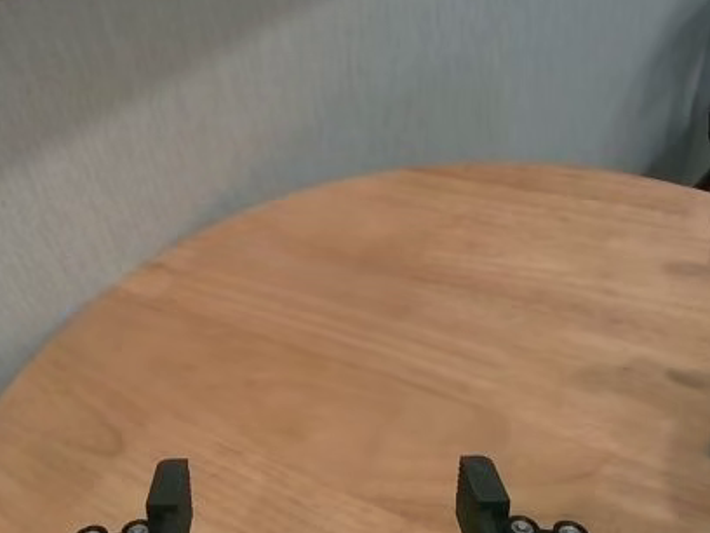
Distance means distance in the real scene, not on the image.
distance from the spot at column 333, row 256 to the spot at column 684, row 216: 23.4 cm
distance from the spot at column 145, row 182 to the spot at column 247, row 255: 9.1 cm
distance from the spot at column 329, row 314 to the spot at column 390, row 479: 12.7 cm
the spot at column 333, row 256 distance from lens: 48.9 cm
the spot at column 145, row 182 depth from viewpoint: 48.4 cm
the spot at column 390, row 479/the spot at column 684, row 216 closer to camera: The spot at column 390, row 479
the spot at column 329, row 314 z distance from camera: 44.7 cm
